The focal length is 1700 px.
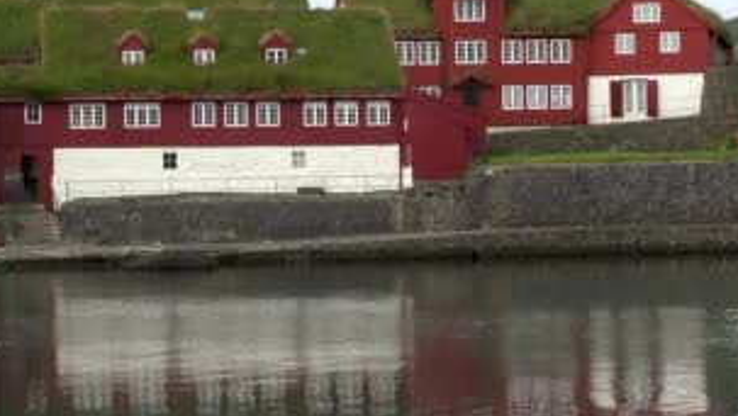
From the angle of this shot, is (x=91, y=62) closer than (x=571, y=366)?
No

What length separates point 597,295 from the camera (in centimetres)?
4155

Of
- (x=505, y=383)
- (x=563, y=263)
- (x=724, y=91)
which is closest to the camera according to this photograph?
(x=505, y=383)

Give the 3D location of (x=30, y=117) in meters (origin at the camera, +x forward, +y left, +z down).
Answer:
(53.83, 10.74, -2.86)

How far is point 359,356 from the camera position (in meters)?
31.2

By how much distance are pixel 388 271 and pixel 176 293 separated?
24.7 feet

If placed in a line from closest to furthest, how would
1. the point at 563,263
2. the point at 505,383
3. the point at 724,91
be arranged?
the point at 505,383, the point at 563,263, the point at 724,91

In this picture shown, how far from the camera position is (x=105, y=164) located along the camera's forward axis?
54083 millimetres

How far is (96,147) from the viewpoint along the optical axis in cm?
5403

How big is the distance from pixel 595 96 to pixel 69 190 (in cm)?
1990

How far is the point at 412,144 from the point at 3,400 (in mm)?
28870

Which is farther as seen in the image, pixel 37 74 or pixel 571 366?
pixel 37 74

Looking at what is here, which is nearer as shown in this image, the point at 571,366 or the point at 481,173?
the point at 571,366

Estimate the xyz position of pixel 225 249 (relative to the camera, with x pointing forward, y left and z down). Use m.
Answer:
(49.91, 4.23, 1.22)

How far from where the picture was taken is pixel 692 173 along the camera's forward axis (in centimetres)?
5336

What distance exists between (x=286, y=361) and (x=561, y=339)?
599cm

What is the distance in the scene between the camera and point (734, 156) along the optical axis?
54638 millimetres

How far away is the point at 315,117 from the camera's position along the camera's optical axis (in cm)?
5483

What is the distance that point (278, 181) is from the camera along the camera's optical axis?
179ft

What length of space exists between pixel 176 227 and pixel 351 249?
5.57 meters

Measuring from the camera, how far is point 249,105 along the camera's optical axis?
54465 millimetres

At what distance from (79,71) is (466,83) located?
14483 millimetres

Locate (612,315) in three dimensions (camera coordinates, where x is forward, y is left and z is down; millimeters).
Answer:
(37455, -5389, 2371)
